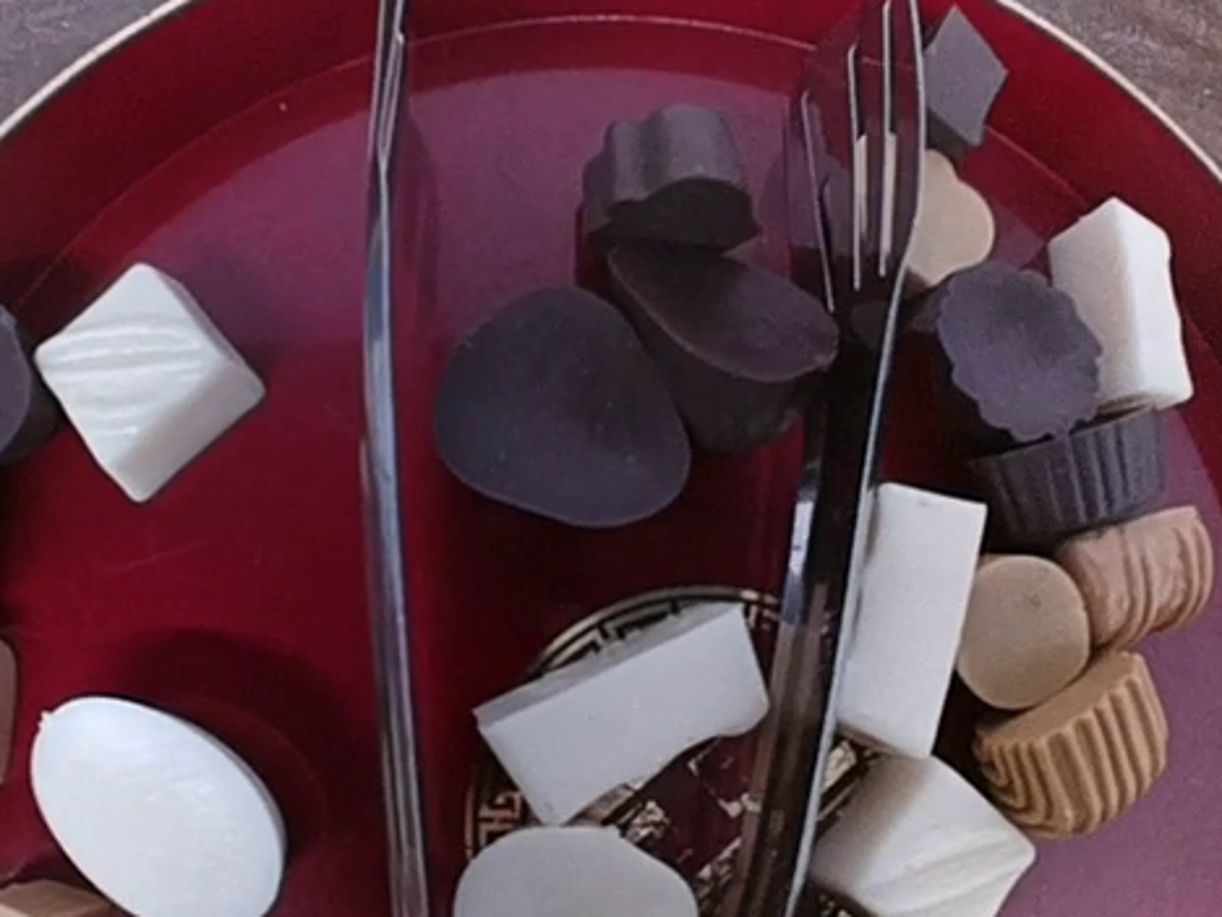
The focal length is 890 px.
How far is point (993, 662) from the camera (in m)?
0.112
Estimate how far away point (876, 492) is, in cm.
11.2
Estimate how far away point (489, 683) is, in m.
0.127
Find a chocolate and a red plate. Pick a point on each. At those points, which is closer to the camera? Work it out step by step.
Chocolate: at (560, 424), depth ~ 11.3 cm
Red plate: at (199, 150), depth ~ 13.6 cm
Compare the depths: 11.3 < 13.6
Answer: chocolate
